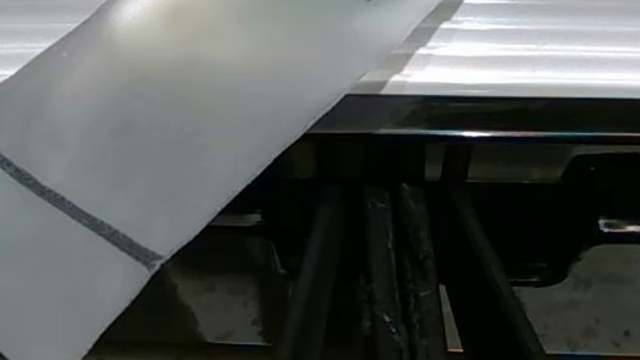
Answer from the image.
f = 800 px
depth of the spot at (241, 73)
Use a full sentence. Along the camera's viewing axis, the spot at (241, 73) is 3.7 in out.
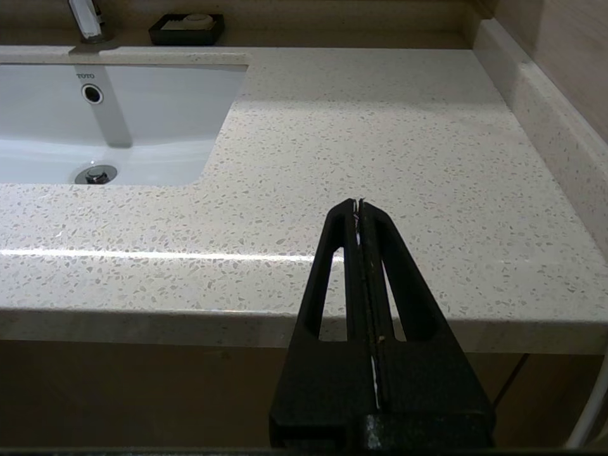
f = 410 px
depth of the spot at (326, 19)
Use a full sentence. Along the camera's viewing axis, the spot at (326, 19) is 23.7 in out.
